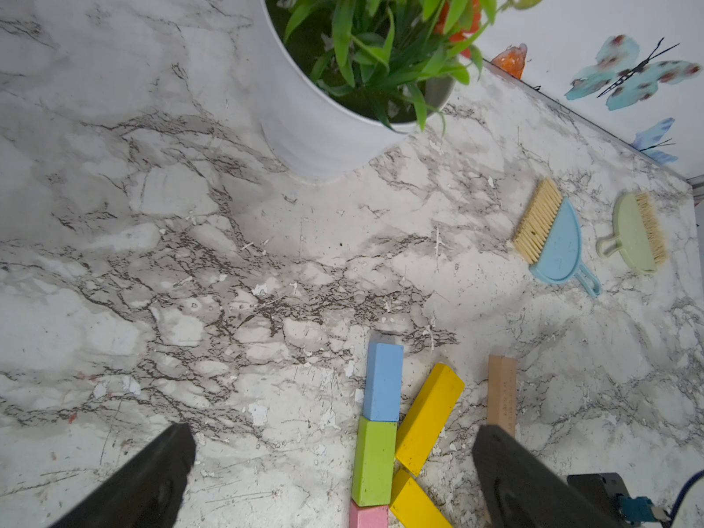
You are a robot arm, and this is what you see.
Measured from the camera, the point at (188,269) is 8.4 inches away.
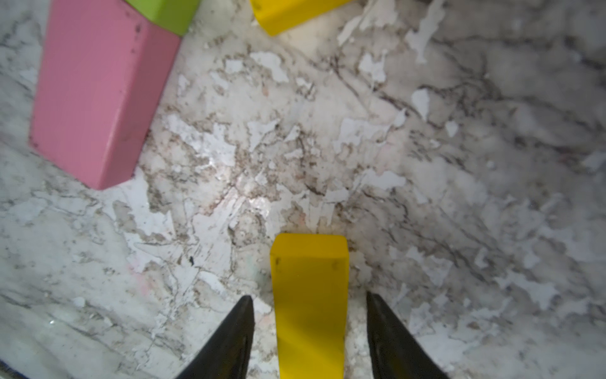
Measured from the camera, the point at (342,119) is 3.0 inches away.
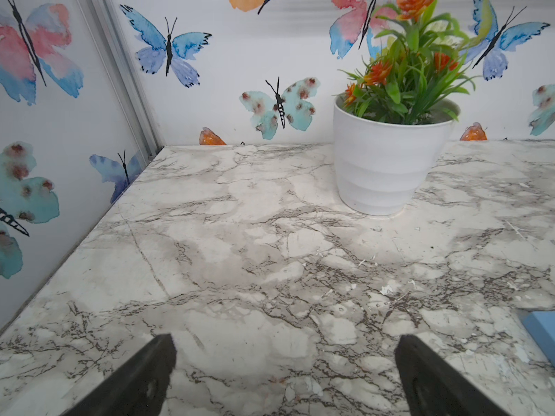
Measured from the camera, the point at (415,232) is 10.7 inches away.
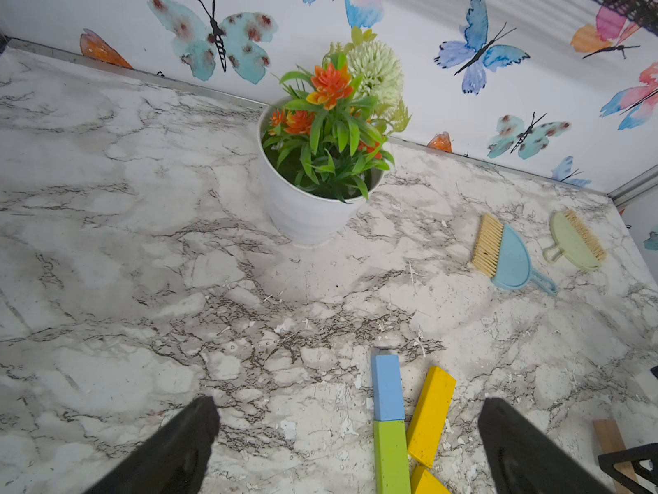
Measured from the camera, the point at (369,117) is 9.3 inches away.
